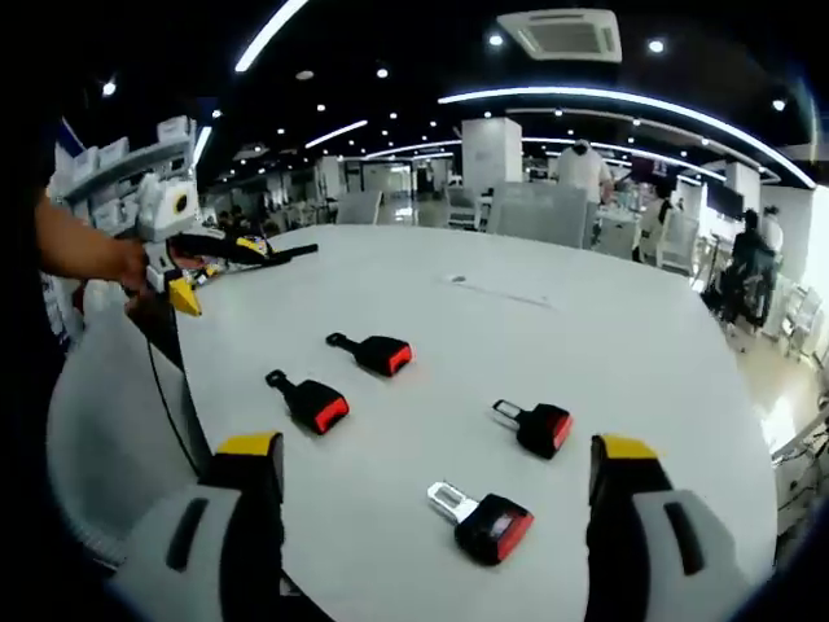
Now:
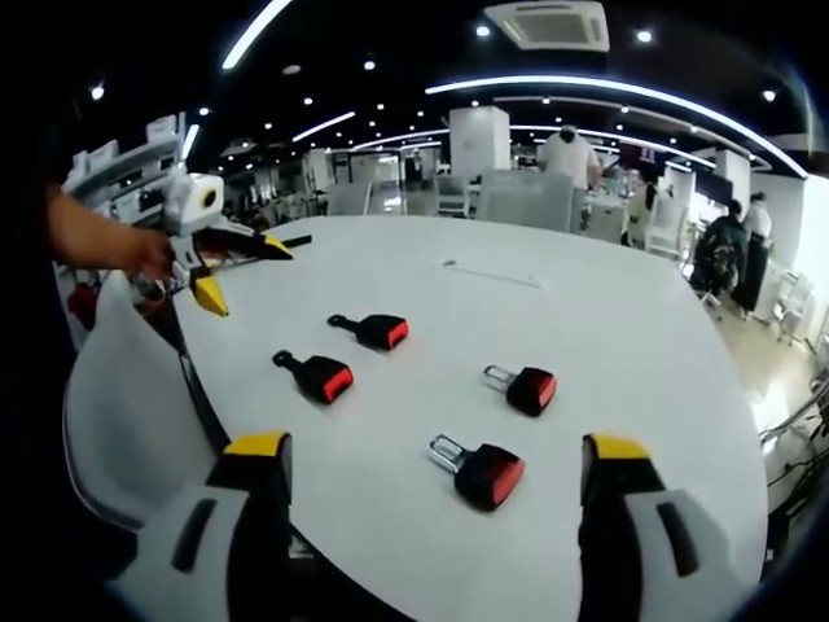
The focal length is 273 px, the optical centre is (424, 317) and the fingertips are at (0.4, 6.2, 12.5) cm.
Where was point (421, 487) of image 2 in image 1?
[419, 538]
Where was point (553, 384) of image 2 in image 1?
[569, 423]
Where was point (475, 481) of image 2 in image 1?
[478, 534]
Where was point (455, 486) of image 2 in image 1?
[455, 538]
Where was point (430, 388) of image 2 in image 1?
[433, 422]
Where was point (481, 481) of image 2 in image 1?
[484, 535]
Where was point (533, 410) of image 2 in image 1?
[545, 452]
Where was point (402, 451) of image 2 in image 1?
[400, 495]
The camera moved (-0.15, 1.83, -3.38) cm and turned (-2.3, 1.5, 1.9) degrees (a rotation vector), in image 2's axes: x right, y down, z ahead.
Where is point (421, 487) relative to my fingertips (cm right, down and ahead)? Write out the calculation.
In image 1: (419, 538)
Lens distortion: too large to triangulate
Depth by eye ~ 20.6 cm
Right of the camera ~ -0.3 cm
Down from the camera ~ 14.9 cm
From the fingertips = (right, down, depth) - fingertips = (-0.3, 14.9, 20.6) - (0.4, 6.2, 12.5) = (-0.7, 8.7, 8.1) cm
Between the fingers? no
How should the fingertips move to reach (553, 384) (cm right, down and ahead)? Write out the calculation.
In image 1: (569, 423)
Lens distortion: too large to triangulate
Depth by eye ~ 27.2 cm
Right of the camera ~ 14.2 cm
Down from the camera ~ 7.4 cm
From the fingertips = (right, down, depth) - fingertips = (14.2, 7.4, 27.2) - (0.4, 6.2, 12.5) = (13.8, 1.2, 14.7) cm
Between the fingers? no
